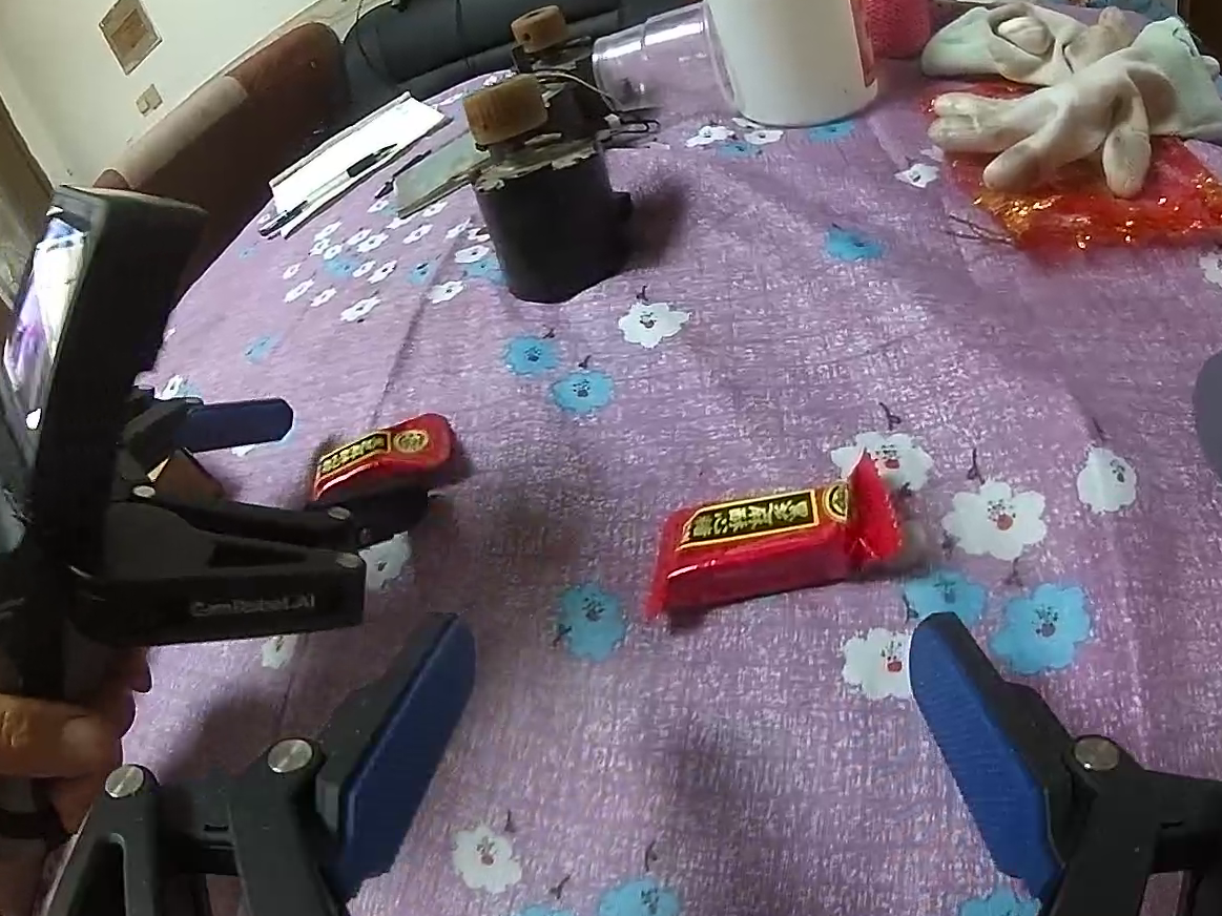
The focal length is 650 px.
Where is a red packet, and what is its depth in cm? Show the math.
Position in the image: (736, 549)
Edges: (654, 576), (892, 506)
Size in the image = √((892 - 654)² + (576 - 506)²) = 248 px
True size ≈ 6.2 cm
Distance from the camera = focal length · true size / size in the image = 650 · 6.2 / 248 = 16.2 cm
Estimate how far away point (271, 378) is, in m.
0.309
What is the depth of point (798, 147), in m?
0.308
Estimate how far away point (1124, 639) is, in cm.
11.9
